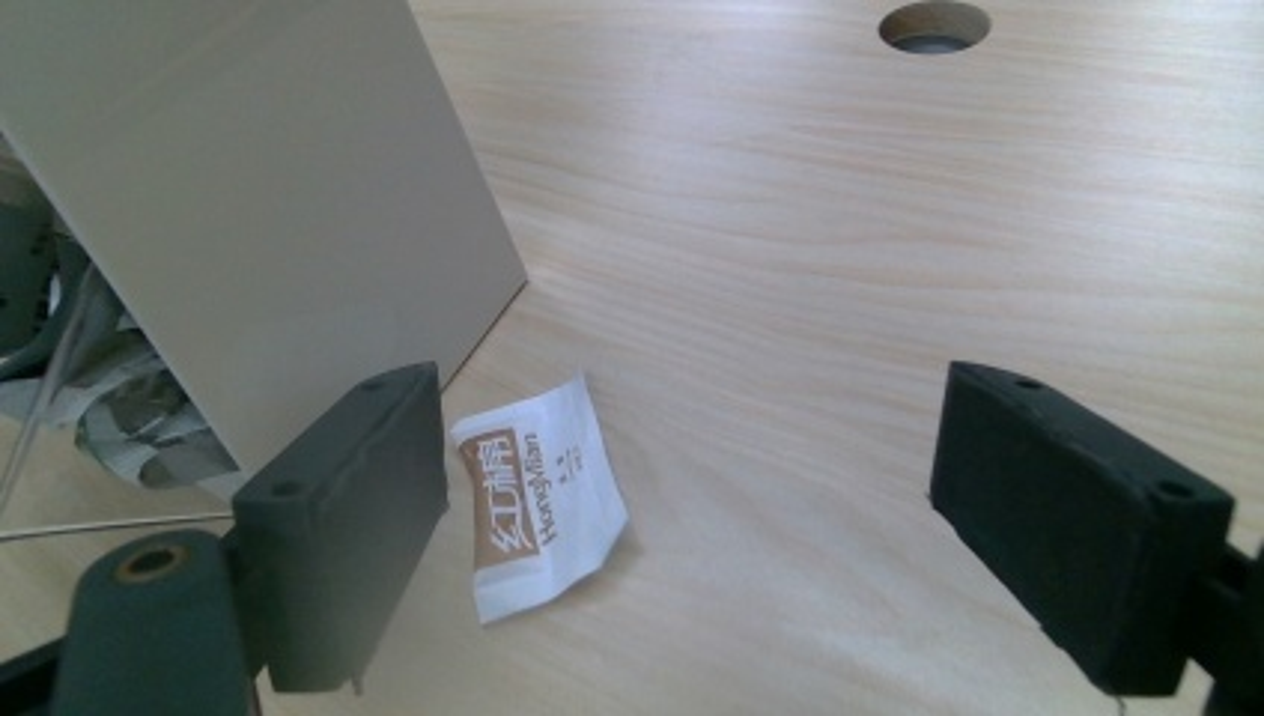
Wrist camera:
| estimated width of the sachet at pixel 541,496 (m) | 0.045 |
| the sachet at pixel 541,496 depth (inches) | 7.8 |
